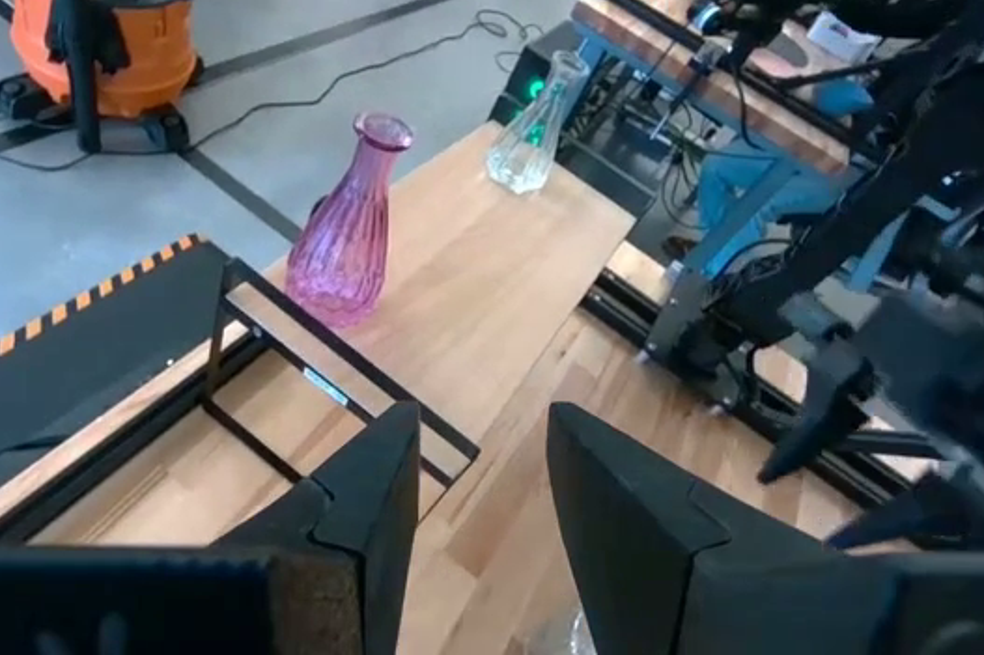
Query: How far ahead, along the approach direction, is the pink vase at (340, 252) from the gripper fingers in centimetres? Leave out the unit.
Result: 29.4
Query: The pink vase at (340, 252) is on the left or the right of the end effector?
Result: left
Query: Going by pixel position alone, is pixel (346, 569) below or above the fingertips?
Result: below
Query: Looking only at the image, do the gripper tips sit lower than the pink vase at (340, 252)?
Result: yes
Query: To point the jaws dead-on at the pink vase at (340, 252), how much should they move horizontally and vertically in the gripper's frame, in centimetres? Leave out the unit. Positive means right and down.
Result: (-7.4, 3.6)
